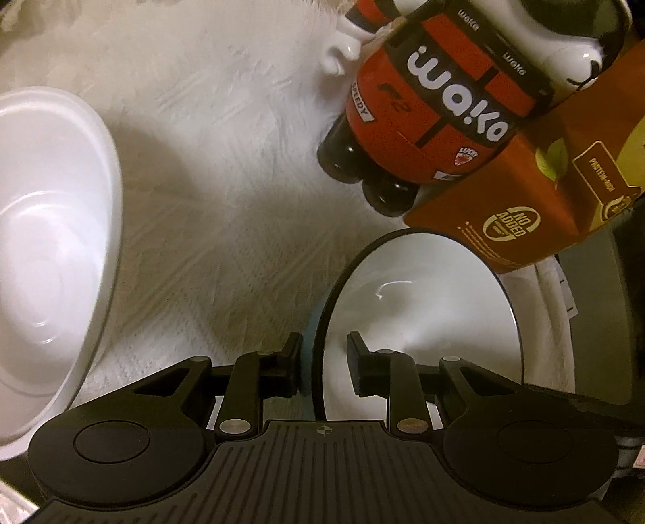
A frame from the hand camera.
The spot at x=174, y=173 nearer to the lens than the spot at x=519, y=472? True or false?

false

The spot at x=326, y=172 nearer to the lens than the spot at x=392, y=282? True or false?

false

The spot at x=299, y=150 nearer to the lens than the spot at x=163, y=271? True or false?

false

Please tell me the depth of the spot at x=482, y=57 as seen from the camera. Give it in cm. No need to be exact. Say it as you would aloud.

ten centimetres

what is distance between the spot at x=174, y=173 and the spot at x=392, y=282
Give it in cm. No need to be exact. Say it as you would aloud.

fifteen centimetres

